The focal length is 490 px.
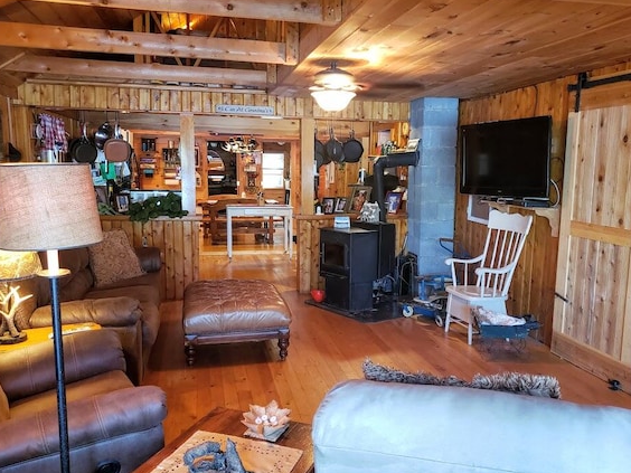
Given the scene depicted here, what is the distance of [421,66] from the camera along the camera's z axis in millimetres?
3773

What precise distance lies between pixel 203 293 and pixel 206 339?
0.48m

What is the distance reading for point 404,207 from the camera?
6.77 metres

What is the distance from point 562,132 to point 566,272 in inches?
45.9

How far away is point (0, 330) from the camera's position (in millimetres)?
2683

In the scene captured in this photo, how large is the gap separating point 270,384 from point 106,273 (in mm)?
1942

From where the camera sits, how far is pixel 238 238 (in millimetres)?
9880

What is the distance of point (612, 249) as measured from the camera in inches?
137

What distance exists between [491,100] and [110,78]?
3935 mm

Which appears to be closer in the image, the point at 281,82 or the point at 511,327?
the point at 511,327

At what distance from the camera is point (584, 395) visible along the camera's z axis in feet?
10.8

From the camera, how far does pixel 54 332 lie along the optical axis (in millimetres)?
1745

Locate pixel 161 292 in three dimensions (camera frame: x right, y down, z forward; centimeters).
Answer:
(-173, 63, 560)

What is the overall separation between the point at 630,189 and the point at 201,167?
9.08m

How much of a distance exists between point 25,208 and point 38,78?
424 centimetres

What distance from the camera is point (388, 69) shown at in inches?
155

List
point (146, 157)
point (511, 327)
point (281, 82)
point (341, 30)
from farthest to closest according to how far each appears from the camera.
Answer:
point (146, 157)
point (281, 82)
point (511, 327)
point (341, 30)

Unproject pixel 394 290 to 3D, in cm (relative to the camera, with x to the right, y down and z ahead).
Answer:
(91, 62, 569)

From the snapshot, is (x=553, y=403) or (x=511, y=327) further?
(x=511, y=327)

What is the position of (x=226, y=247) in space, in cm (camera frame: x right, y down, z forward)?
(-163, 20, 912)

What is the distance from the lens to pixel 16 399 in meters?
2.33

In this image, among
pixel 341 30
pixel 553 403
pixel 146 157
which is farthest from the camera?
pixel 146 157
